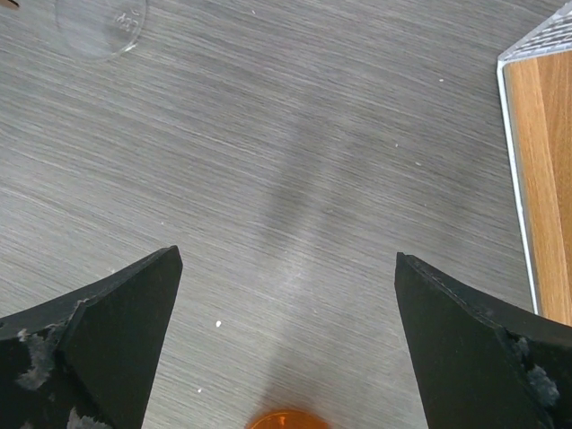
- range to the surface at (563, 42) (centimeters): 25.9
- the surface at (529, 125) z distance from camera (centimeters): 27.0
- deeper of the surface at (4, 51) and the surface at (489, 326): surface at (4, 51)
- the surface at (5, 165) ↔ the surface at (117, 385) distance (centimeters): 33.3
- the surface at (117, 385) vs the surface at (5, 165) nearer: surface at (117, 385)
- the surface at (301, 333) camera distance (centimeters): 31.7
